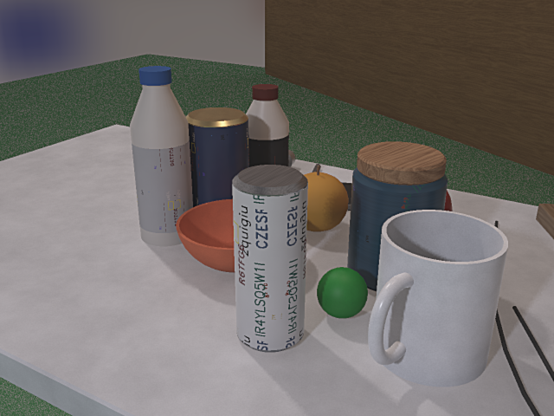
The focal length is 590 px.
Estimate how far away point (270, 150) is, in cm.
67.4
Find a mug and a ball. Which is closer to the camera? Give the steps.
Mug: pixel (436, 296), depth ≈ 38.3 cm
Ball: pixel (342, 292), depth ≈ 46.3 cm
Comparison: 38.3 < 46.3
Closer: mug
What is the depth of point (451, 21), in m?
3.46
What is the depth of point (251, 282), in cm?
42.0
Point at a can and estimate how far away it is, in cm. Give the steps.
Pixel: (270, 256)
Edges: (270, 165), (270, 352)
Size in pixels = 352 − 165 = 187 px
Physical size ≈ 13.9 cm
Distance from the camera = focal length × physical size ÷ size in pixels = 590 × 13.9 ÷ 187 = 43.9 cm
